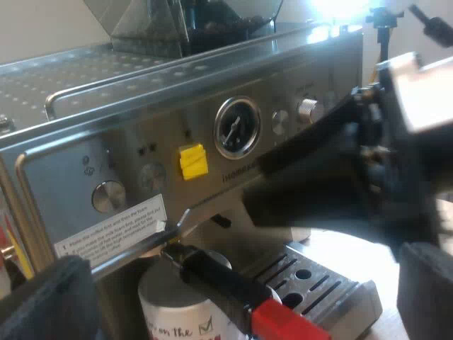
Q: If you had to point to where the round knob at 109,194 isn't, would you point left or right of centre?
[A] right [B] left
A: A
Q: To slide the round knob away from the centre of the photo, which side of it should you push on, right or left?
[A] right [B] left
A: A
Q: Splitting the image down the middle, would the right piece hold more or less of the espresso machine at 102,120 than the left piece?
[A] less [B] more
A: A
